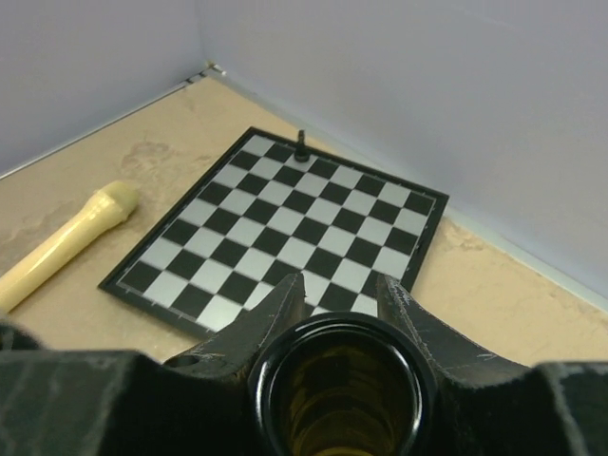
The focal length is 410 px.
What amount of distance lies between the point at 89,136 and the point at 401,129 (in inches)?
18.88

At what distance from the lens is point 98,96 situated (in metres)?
0.715

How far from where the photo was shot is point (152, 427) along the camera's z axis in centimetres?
4.0

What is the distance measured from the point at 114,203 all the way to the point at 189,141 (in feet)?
0.580

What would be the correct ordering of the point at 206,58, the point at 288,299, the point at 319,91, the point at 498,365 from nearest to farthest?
the point at 498,365, the point at 288,299, the point at 319,91, the point at 206,58

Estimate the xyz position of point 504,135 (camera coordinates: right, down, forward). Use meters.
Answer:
(0.227, -0.104, 0.445)

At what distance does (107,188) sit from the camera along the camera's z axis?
0.534 meters

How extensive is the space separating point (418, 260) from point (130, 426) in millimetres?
469

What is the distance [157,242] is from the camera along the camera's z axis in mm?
511

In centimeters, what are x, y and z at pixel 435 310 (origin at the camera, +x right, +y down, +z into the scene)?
(15.1, 9.4, 45.9)

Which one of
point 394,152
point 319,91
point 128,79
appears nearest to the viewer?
point 394,152

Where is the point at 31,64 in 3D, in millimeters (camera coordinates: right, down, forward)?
(-385, -233, 626)

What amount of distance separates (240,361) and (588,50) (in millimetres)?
417

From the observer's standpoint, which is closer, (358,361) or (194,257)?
(358,361)

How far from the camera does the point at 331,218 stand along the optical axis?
0.524m

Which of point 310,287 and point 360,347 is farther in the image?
point 310,287

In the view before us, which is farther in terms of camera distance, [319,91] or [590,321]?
[319,91]

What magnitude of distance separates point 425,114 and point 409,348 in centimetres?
48.0

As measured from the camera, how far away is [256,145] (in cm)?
61.7

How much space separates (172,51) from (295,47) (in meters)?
0.278

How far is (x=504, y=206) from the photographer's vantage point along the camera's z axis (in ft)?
1.628

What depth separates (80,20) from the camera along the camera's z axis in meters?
0.639

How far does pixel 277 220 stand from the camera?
52.5cm
